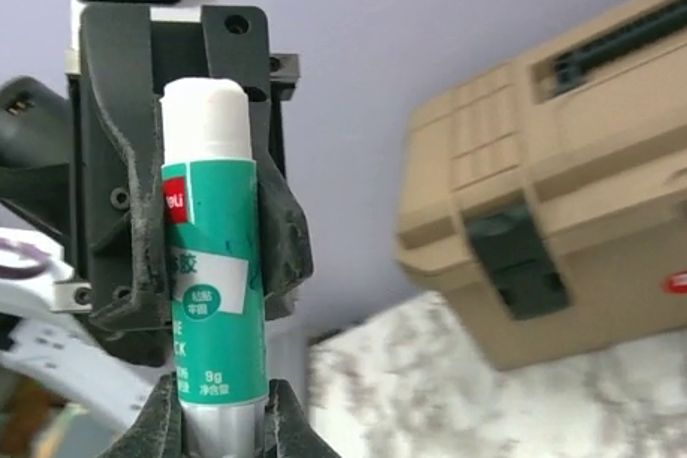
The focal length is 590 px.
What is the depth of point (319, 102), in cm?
65.8
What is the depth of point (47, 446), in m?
1.045
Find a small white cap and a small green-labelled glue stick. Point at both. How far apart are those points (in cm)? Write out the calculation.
Small white cap: pixel (204, 110), depth ≈ 11.0 cm
Small green-labelled glue stick: pixel (207, 151), depth ≈ 10.9 cm
Difference in the image plane ≈ 0.8 cm
Depth difference = 11.0 - 10.9 = 0.1 cm
Straight-line distance = √(difference in the image plane² + depth difference²) = √(0.8² + 0.1²) = 0.8 cm
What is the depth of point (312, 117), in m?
0.670
